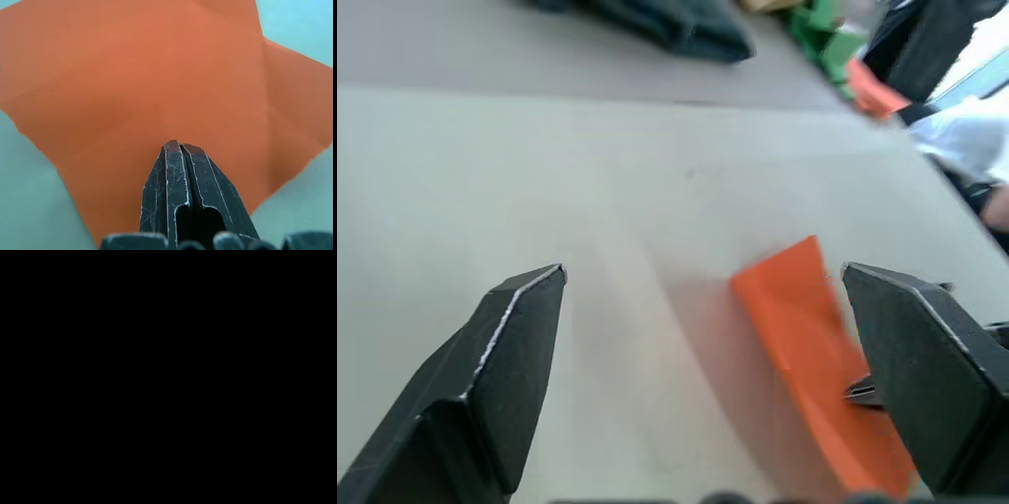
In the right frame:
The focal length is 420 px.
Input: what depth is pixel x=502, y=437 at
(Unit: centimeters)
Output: 6.5 cm
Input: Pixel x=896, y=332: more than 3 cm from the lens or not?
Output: yes
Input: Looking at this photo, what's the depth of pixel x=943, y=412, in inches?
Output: 2.6 in
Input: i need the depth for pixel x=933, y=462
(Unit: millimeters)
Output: 70 mm
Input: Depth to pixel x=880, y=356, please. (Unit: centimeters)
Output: 8.6 cm
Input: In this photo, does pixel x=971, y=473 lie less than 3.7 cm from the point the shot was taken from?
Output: no
